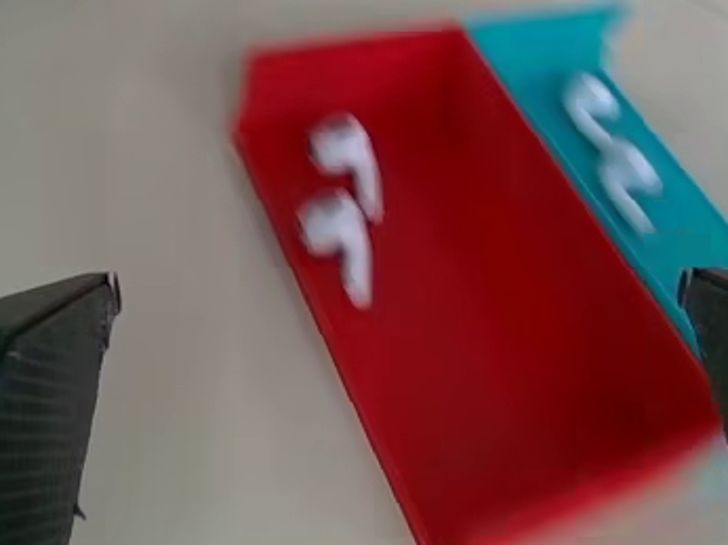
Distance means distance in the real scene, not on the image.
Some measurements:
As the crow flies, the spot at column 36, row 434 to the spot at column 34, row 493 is 0.005 m.
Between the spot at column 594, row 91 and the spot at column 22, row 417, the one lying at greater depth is the spot at column 594, row 91.
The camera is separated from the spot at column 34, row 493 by 0.078 m.
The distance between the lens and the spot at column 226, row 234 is 0.253 m.
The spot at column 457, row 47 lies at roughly 0.280 m from the camera.
